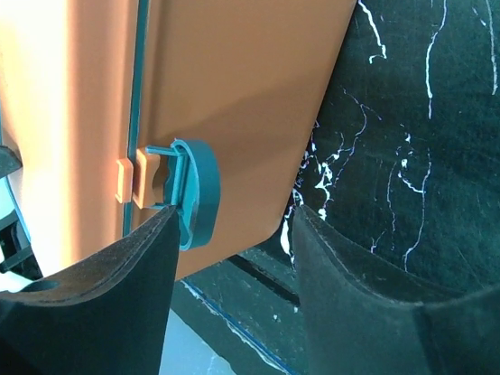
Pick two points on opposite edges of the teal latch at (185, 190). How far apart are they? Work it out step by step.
True span ≈ 4.5 cm
Edge pixels: (180, 139), (192, 247)
Apparent span = √((192 - 180)² + (247 - 139)²) = 109 px
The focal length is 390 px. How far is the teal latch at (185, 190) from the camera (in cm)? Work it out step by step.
Distance = focal length × true span / apparent span = 390 × 4.5 / 109 = 16.1 cm
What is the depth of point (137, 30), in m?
0.138
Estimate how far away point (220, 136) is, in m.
0.193
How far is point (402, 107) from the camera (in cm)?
20.1
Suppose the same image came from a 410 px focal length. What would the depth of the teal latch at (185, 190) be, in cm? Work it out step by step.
Distance = focal length × true span / apparent span = 410 × 4.5 / 109 = 16.9 cm
